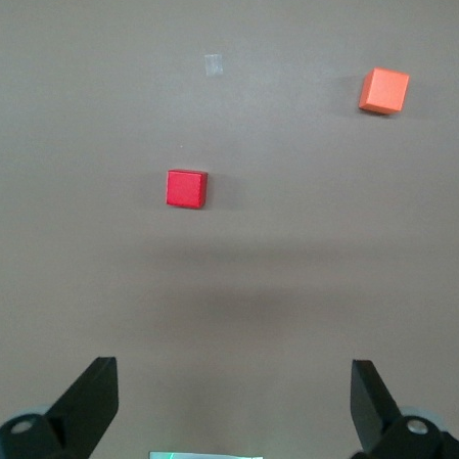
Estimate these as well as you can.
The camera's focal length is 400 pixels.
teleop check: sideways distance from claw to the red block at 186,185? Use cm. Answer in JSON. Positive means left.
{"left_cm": 9.5}
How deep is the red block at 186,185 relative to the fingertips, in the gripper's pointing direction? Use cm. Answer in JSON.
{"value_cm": 40.1}
